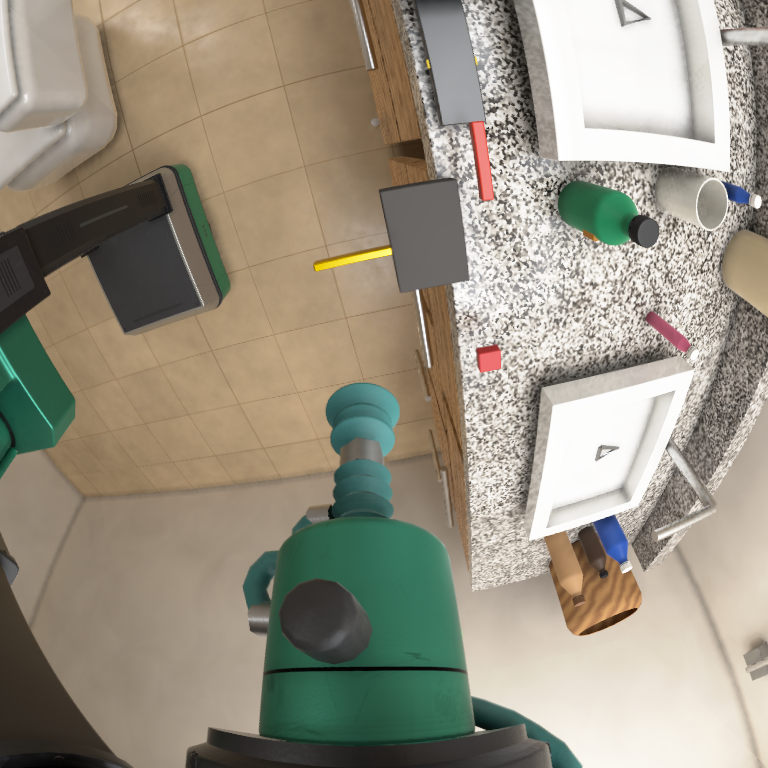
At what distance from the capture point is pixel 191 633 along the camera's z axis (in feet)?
4.383

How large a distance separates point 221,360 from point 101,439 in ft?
3.802

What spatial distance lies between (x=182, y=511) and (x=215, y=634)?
0.891 metres

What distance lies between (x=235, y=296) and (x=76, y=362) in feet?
3.547

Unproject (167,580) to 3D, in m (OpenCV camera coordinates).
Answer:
(-1.183, 1.074, 1.592)

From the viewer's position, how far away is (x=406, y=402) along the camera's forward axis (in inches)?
71.17

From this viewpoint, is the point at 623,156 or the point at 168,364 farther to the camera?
the point at 168,364

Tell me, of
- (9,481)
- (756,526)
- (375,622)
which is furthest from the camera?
(9,481)

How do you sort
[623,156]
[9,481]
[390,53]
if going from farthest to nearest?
[9,481], [390,53], [623,156]

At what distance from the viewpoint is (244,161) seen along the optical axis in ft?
3.646

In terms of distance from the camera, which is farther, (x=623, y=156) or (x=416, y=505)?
(x=416, y=505)

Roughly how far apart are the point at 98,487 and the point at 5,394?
2.378 meters

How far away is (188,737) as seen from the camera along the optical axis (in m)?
0.900

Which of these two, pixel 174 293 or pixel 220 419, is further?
pixel 220 419

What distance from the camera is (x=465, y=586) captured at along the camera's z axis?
1380mm

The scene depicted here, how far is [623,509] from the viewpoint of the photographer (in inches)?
30.51

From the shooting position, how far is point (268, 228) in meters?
1.274

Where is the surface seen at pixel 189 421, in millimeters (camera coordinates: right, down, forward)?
(-1044, 201, 1801)

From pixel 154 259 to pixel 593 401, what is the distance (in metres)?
1.321

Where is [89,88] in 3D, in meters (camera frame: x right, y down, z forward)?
(-0.980, -0.984, 0.666)

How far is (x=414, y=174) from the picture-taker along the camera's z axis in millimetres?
590

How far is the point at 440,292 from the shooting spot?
63.7 cm

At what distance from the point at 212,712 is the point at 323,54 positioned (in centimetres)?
257.1
